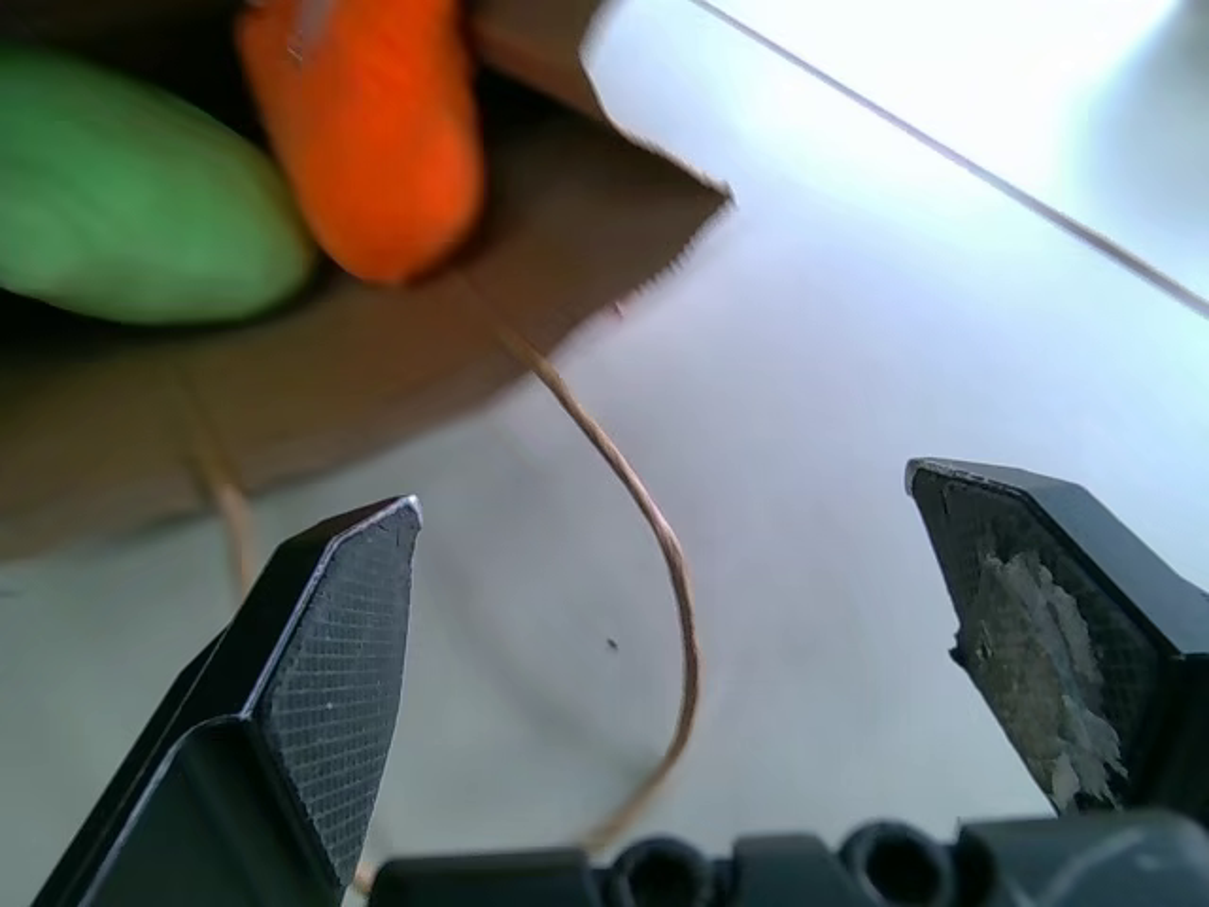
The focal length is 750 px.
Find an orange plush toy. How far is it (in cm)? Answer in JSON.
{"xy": [359, 80], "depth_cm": 15.4}
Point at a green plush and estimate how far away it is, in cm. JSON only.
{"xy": [144, 216], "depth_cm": 15.0}
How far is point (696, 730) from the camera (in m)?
0.148
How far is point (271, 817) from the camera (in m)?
0.063
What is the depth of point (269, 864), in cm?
6.4
